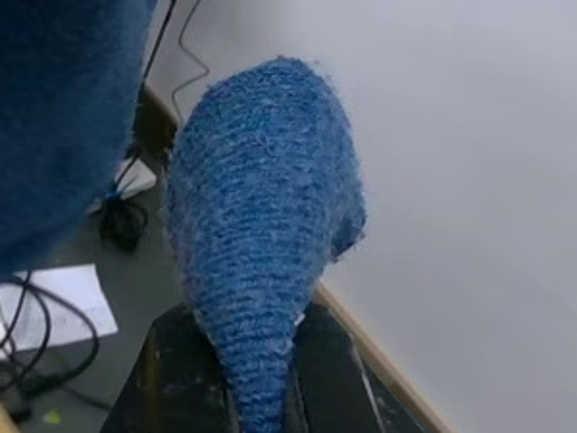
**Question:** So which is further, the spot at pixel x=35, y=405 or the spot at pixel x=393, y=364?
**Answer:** The spot at pixel x=393, y=364

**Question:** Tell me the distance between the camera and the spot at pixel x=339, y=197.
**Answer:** Roughly 0.095m

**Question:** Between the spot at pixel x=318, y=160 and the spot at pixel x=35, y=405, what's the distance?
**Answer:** Roughly 0.901m

